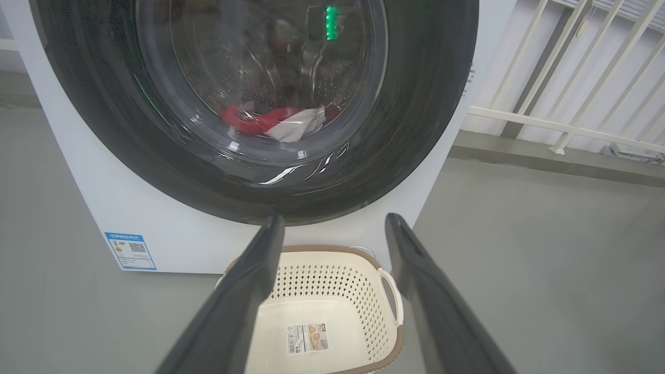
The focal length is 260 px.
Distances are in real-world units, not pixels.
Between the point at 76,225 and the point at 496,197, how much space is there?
132.7 centimetres

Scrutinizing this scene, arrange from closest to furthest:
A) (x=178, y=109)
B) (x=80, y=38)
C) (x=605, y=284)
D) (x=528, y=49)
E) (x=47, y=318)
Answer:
(x=80, y=38) → (x=178, y=109) → (x=47, y=318) → (x=605, y=284) → (x=528, y=49)

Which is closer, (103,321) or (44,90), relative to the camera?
(44,90)

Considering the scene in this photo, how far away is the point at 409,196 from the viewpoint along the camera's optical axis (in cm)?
46.5

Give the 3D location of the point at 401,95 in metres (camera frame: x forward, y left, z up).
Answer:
(0.313, -0.084, 0.112)

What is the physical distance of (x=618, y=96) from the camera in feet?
3.579

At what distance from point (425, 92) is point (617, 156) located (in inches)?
66.49

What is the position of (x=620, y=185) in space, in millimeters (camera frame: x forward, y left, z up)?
(1217, -1433, 8)

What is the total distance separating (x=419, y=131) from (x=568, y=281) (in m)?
0.767

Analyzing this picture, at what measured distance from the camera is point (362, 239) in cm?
52.8

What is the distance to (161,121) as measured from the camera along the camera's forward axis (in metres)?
0.329

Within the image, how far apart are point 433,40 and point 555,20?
1220mm

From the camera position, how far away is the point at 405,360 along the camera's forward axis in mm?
501

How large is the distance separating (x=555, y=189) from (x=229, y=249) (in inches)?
52.04

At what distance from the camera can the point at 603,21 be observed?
3.078 feet

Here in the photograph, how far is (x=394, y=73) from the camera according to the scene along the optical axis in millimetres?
305

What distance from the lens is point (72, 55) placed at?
0.254 metres

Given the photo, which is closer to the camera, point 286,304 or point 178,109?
point 178,109

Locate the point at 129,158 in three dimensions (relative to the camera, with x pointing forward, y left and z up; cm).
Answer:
(33.0, 26.4, 3.7)

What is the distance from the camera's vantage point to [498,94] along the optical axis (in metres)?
1.215

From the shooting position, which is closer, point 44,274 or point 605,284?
point 44,274

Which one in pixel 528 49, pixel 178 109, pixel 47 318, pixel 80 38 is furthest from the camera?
pixel 528 49

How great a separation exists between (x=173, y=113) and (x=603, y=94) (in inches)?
64.98
